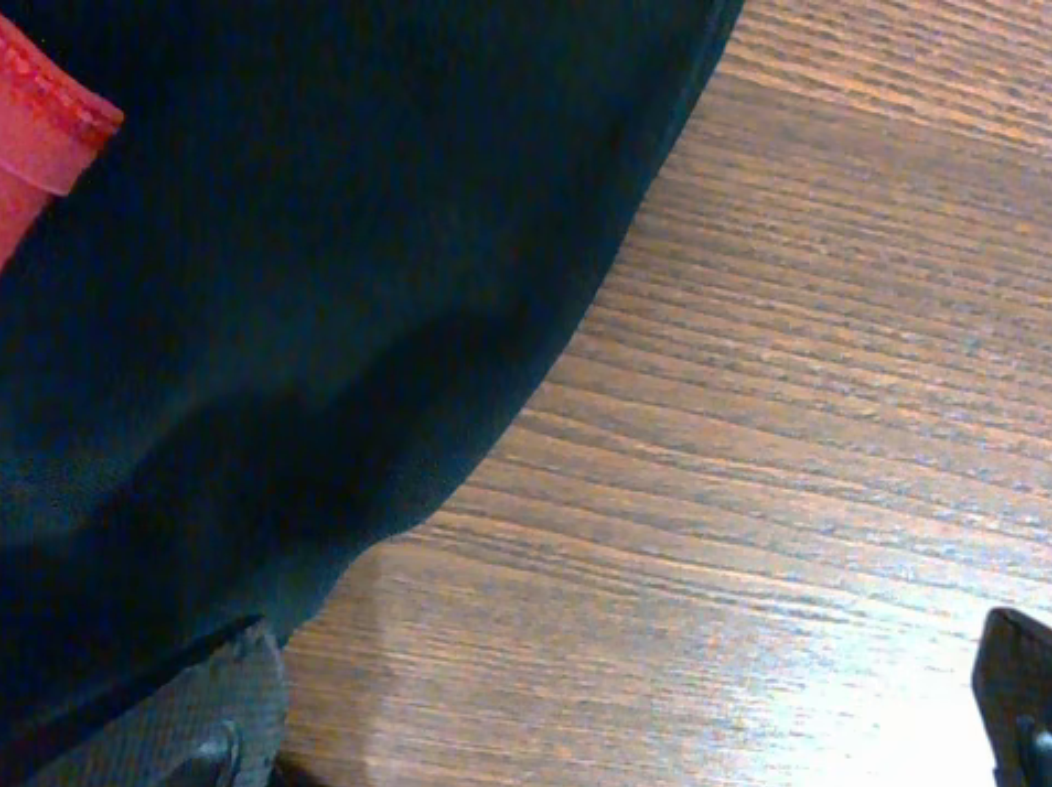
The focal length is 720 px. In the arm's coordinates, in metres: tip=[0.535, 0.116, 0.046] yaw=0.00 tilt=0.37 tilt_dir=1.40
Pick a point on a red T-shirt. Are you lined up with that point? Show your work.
Red T-shirt: at (23, 128)
Going straight down, the gripper lands at: (613, 542)
Offset right in the image ≈ -0.087 m
Offset up in the image ≈ 0.071 m
Image right, in the arm's axes = (cos(yaw), sin(yaw)) = (cos(0.00), sin(0.00)) = (1.000, 0.000)
Image up, in the arm's axes = (-sin(yaw), cos(yaw)) = (0.000, 1.000)
Move = offset right · image right + offset up · image up = -0.087 · (1.000, 0.000) + 0.071 · (0.000, 1.000) = (-0.087, 0.071) m
Target = tip + move = (0.535, 0.116) + (-0.087, 0.071) = (0.448, 0.187) m
Distance to move = √((-0.087)² + 0.071²) = 0.112 m
Lined up (within 0.02 m)? 0.112 ≥ 0.02, so no
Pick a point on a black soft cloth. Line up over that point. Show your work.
Black soft cloth: at (276, 318)
Going straight down, the gripper lands at: (613, 542)
Offset right in the image ≈ -0.061 m
Offset up in the image ≈ 0.044 m
Image right, in the arm's axes = (cos(yaw), sin(yaw)) = (cos(0.00), sin(0.00)) = (1.000, 0.000)
Image up, in the arm's axes = (-sin(yaw), cos(yaw)) = (0.000, 1.000)
Move = offset right · image right + offset up · image up = -0.061 · (1.000, 0.000) + 0.044 · (0.000, 1.000) = (-0.061, 0.044) m
Target = tip + move = (0.535, 0.116) + (-0.061, 0.044) = (0.474, 0.160) m
Distance to move = √((-0.061)² + 0.044²) = 0.075 m
Lined up before the move (within 0.02 m)? 0.075 ≥ 0.02, so no
